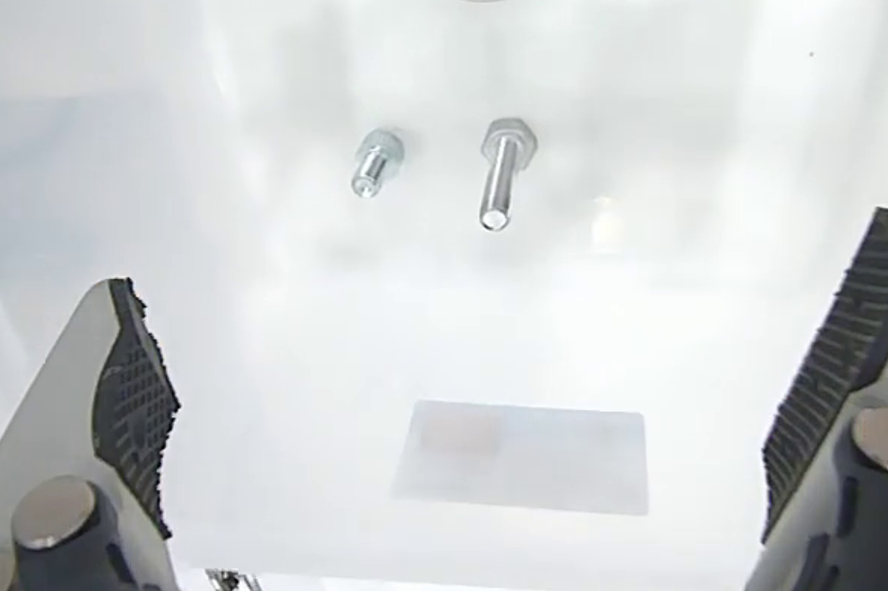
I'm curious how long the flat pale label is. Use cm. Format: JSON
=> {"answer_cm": 6.0}
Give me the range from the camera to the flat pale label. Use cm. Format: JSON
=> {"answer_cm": 17.8}
